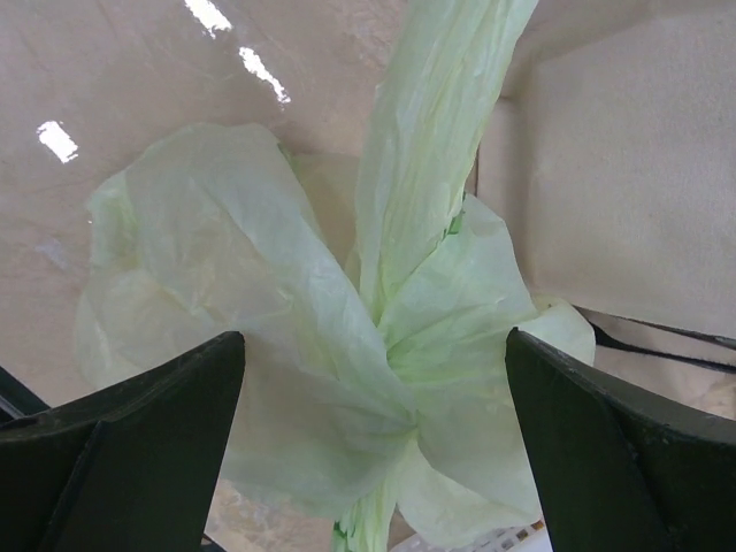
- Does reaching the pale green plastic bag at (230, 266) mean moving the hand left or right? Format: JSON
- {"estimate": "left"}
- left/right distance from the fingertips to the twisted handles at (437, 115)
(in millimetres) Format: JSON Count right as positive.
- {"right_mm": 19}
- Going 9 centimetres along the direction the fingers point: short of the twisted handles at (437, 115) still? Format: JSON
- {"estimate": false}
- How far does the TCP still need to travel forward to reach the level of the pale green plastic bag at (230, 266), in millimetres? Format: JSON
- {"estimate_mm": 19}
